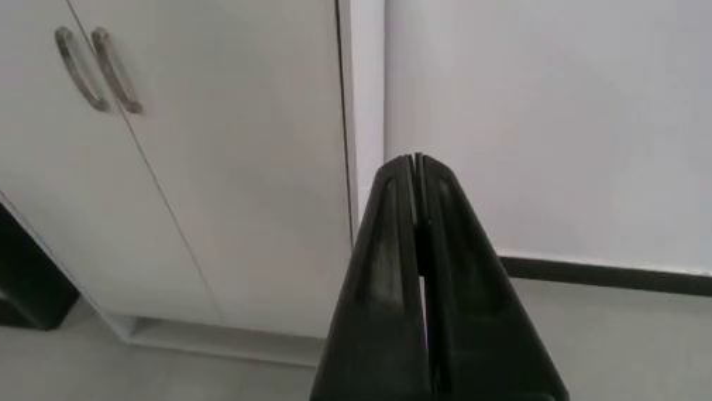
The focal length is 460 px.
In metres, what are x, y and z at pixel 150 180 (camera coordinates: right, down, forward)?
(-0.317, -0.032, 0.732)

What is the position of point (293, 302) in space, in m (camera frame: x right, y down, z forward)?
(-0.129, 0.216, 0.986)

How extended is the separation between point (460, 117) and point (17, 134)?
71.5cm

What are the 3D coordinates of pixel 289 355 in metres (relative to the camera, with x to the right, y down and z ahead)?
(-0.150, 0.354, 1.070)

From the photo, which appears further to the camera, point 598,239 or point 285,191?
point 598,239

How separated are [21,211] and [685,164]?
4.073 feet

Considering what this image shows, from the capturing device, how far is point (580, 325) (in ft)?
3.435

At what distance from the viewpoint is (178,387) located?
40.68 inches

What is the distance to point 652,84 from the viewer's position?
752 mm

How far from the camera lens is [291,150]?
2.096ft

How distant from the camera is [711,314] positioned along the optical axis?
1.036m

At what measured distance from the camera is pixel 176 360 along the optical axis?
1066mm

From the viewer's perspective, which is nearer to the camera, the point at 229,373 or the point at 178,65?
the point at 178,65

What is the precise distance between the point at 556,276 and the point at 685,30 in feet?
2.062

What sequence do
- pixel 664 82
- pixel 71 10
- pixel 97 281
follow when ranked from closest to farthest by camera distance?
1. pixel 71 10
2. pixel 664 82
3. pixel 97 281

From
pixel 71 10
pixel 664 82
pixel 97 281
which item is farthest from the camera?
pixel 97 281

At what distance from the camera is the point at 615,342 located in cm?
101.8

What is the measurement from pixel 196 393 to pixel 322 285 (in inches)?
15.33

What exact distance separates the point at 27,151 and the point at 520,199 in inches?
36.22

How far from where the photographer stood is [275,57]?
52.7 cm

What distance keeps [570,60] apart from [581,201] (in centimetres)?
37.2

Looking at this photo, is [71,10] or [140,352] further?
[140,352]

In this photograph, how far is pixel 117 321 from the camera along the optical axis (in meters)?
1.115
